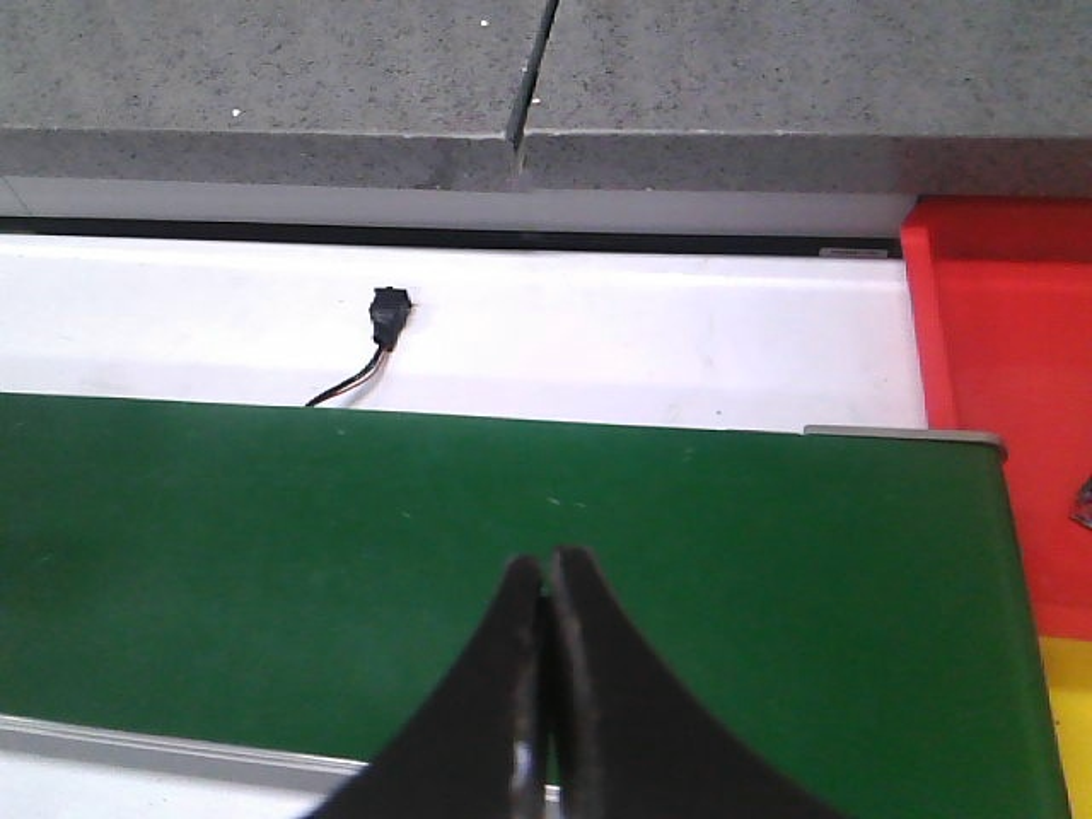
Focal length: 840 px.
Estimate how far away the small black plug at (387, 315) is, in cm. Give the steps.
Actual size ≈ 3.7 cm
Endpoints: (378, 345), (397, 289)
Apparent size = √((397 − 378)² + (345 − 289)²) = 59 px
Depth = focal length × actual size / apparent size = 840 × 3.7 / 59 = 52.7 cm
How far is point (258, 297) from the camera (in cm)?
54.1
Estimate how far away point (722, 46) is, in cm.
48.6
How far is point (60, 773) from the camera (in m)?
0.378
